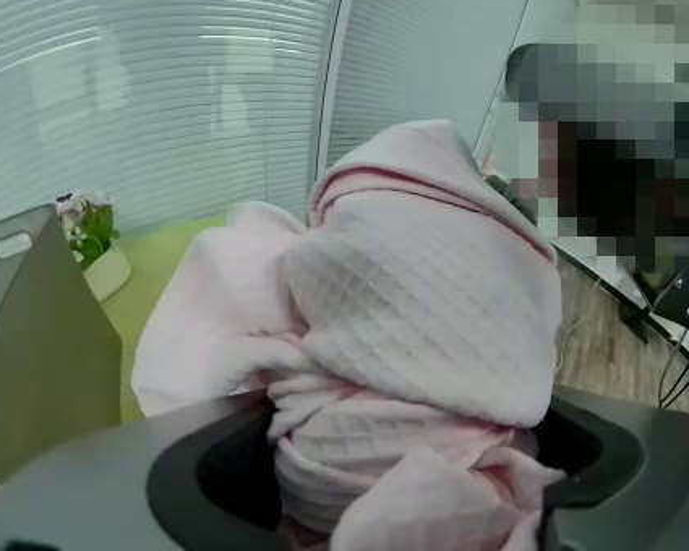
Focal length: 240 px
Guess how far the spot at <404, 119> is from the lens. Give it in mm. Its depth is about 834mm.
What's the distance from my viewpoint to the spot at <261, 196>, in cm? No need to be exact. 74cm or so.
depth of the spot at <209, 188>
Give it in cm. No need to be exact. Somewhere near 63cm.
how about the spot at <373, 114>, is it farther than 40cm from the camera yes
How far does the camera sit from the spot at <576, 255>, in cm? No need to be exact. It's roughly 190cm from the lens.
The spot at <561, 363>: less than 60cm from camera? no
